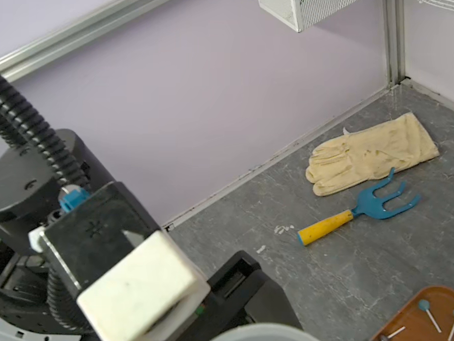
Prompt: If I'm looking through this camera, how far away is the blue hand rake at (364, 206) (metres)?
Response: I'd say 0.611 metres.

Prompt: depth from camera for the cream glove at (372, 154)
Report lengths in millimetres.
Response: About 682 millimetres from the camera.

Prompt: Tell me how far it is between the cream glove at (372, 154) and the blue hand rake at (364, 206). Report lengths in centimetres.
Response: The distance is about 12.1 centimetres.

